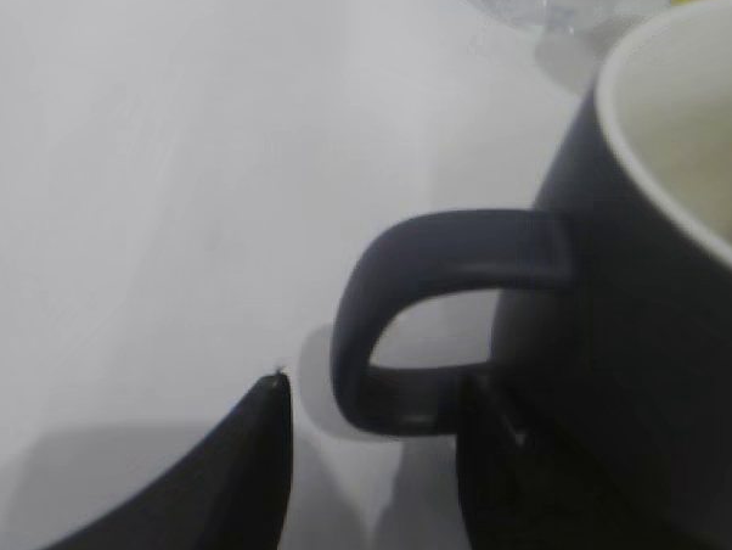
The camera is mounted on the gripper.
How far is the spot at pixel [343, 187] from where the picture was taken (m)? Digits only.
0.197
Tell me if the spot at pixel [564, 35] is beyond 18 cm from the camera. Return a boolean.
True
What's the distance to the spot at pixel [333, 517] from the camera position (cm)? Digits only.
12.8
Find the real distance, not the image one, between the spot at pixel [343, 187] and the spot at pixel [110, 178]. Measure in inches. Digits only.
3.2
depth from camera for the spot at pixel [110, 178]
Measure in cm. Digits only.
20.3
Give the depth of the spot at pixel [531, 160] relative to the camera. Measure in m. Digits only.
0.205
